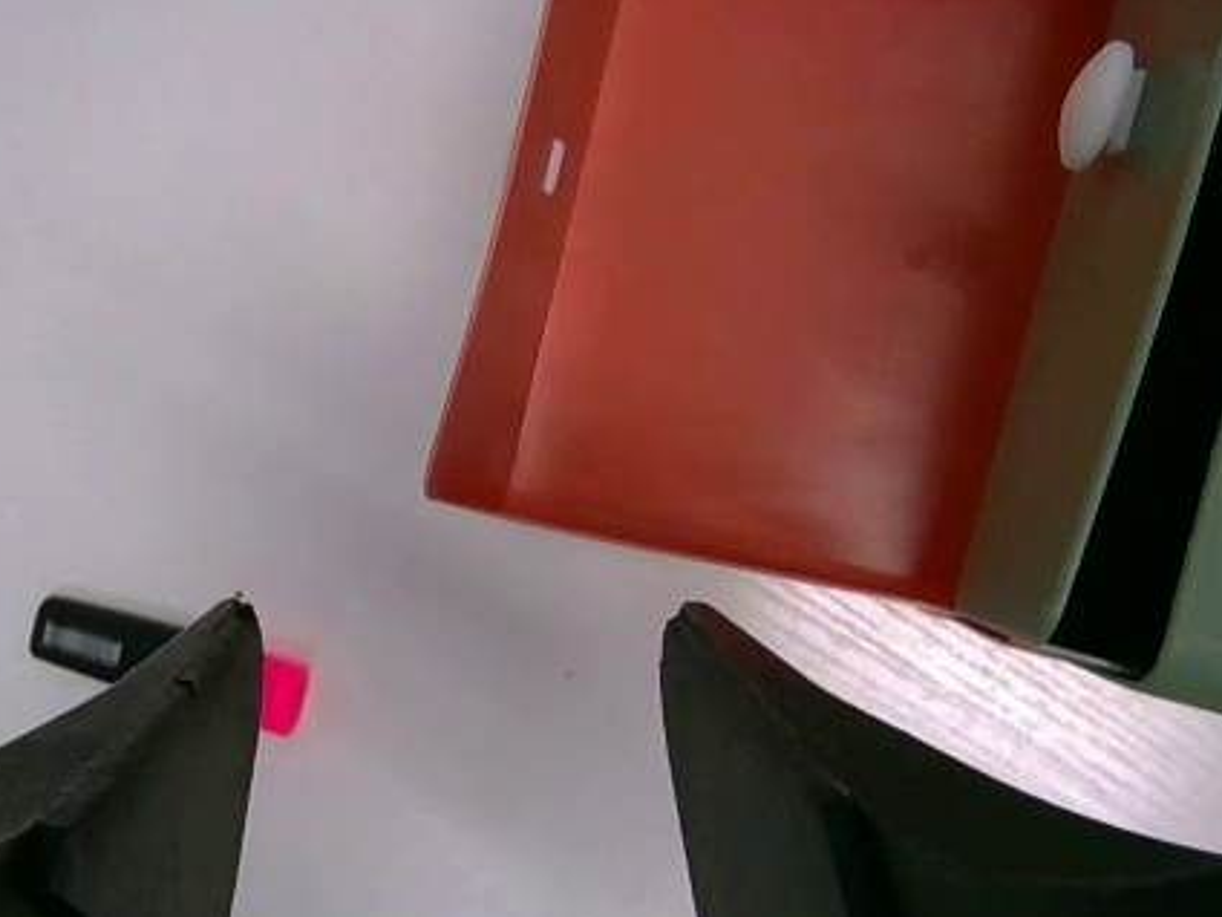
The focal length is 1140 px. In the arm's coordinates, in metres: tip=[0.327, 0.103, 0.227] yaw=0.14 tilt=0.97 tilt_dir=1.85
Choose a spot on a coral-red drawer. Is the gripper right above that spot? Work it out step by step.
Coral-red drawer: at (782, 278)
Spot straight below the gripper: (614, 593)
Offset right in the picture ≈ 0.054 m
Offset up in the picture ≈ 0.087 m
Picture right, in the arm's axes = (cos(yaw), sin(yaw)) = (cos(0.14), sin(0.14)) = (0.990, 0.140)
Picture up, in the arm's axes = (-sin(yaw), cos(yaw)) = (-0.140, 0.990)
Move = offset right × picture right + offset up × picture up = 0.054 × (0.990, 0.140) + 0.087 × (-0.140, 0.990) = (0.041, 0.094) m
Target = tip + move = (0.327, 0.103) + (0.041, 0.094) = (0.368, 0.197) m
Length of the move = √(0.041² + 0.094²) = 0.103 m
Lined up (within 0.02 m)? 0.103 ≥ 0.02, so no
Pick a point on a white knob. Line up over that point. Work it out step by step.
White knob: at (1096, 105)
Spot straight below the gripper: (614, 593)
Offset right in the picture ≈ 0.097 m
Offset up in the picture ≈ 0.083 m
Picture right, in the arm's axes = (cos(yaw), sin(yaw)) = (cos(0.14), sin(0.14)) = (0.990, 0.140)
Picture up, in the arm's axes = (-sin(yaw), cos(yaw)) = (-0.140, 0.990)
Move = offset right × picture right + offset up × picture up = 0.097 × (0.990, 0.140) + 0.083 × (-0.140, 0.990) = (0.084, 0.096) m
Target = tip + move = (0.327, 0.103) + (0.084, 0.096) = (0.411, 0.199) m
Length of the move = √(0.084² + 0.096²) = 0.128 m
Lined up to begin with (within 0.02 m)? 0.128 ≥ 0.02, so no
